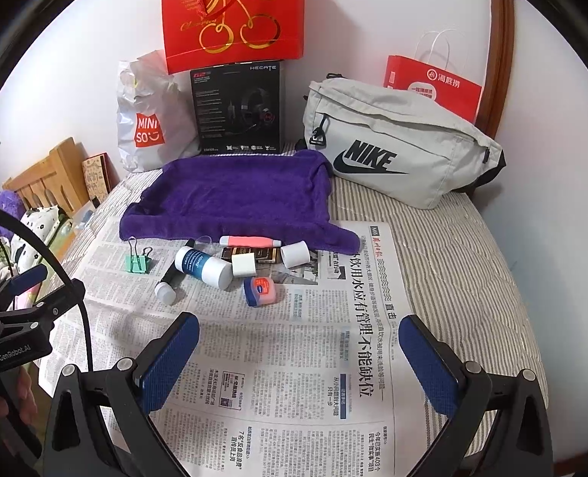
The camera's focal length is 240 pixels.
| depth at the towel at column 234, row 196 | 41.6 cm |
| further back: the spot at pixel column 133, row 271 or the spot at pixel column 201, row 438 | the spot at pixel column 133, row 271 |
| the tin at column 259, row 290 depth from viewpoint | 26.1 cm |
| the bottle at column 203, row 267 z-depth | 26.8 cm |
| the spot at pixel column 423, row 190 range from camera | 37.9 cm |
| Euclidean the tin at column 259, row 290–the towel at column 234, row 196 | 21.7 cm |
